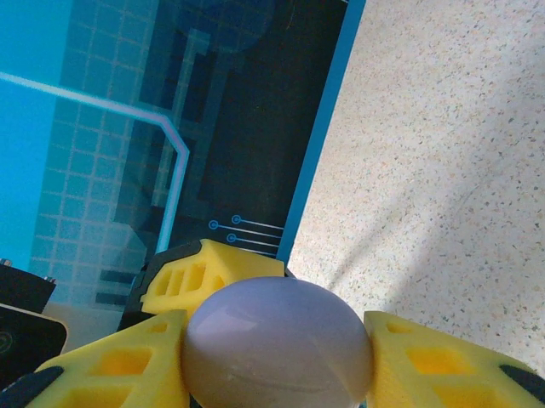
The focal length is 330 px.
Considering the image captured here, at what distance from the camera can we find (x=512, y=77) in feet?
0.872

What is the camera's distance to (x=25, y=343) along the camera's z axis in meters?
0.121

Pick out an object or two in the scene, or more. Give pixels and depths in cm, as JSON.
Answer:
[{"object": "lilac round charging case", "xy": [281, 327], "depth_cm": 7.2}]

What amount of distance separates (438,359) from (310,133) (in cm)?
58.7

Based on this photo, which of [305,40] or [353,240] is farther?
[305,40]

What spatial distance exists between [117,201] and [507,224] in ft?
1.751

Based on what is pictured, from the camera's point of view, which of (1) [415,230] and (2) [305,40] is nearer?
(1) [415,230]

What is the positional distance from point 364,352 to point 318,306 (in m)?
0.015

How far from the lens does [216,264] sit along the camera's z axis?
0.356ft

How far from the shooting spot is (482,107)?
286 millimetres

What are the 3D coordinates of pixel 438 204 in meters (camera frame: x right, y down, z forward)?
(0.153, -0.003, 0.308)

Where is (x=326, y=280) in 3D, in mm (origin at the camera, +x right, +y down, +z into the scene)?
(72, 100, 457)

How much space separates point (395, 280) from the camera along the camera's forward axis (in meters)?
0.338

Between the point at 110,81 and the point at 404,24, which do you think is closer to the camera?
the point at 404,24

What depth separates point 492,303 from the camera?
0.243 meters

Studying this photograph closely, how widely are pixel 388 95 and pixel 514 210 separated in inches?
8.79

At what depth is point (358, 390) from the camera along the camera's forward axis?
0.243ft

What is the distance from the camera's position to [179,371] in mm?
75
